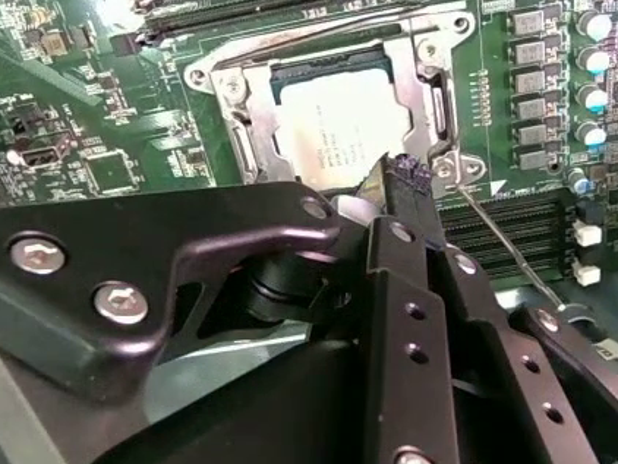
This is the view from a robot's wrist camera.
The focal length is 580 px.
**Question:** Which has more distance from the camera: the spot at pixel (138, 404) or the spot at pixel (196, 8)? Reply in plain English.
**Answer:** Ranking the spot at pixel (196, 8) and the spot at pixel (138, 404) by depth, the farther comes out as the spot at pixel (196, 8).

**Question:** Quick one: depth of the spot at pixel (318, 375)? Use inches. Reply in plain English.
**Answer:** Measured from the camera, the spot at pixel (318, 375) is 3.2 inches away.

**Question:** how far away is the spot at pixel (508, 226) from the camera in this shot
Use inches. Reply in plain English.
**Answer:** The spot at pixel (508, 226) sits 9.2 inches from the camera.

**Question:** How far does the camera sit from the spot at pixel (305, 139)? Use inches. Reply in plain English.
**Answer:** The picture puts the spot at pixel (305, 139) at a depth of 8.3 inches.

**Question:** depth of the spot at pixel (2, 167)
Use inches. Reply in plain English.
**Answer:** The distance from the camera to the spot at pixel (2, 167) is 9.1 inches.

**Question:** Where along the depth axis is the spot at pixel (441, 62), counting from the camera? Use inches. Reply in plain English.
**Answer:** By my estimate, the spot at pixel (441, 62) is 7.8 inches from the camera.

